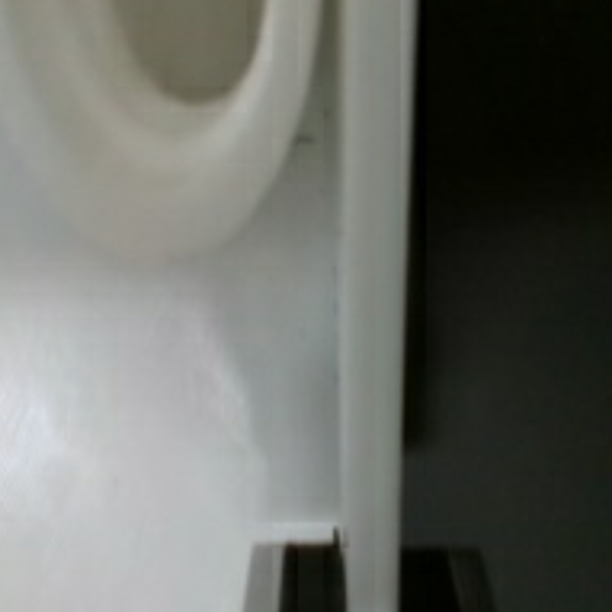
How far off is the spot at column 511, row 549 from whoever took this picture in mm? No need to be exact. Use a full sentence. -> The distance from the camera to the spot at column 511, row 549 comes out to 120 mm.
What distance is the spot at column 552, row 389 from the camera at in mm? No need to be exact. Use a full sentence. -> From where the picture was taken, the spot at column 552, row 389 is about 110 mm away.
What depth would a depth sensor at the camera report for the spot at column 536, row 536 in mm? No need to be exact. Use a full sentence. -> The spot at column 536, row 536 has a depth from the camera of 119 mm.
The spot at column 539, row 504 is how far from the camera in mm? No need to be exact. Use a full sentence. -> The spot at column 539, row 504 appears at a camera distance of 117 mm.
What depth does the camera see the spot at column 530, row 607 at in mm? No need to be exact. Use a full sentence. -> From the viewpoint of this photo, the spot at column 530, row 607 is 124 mm away.
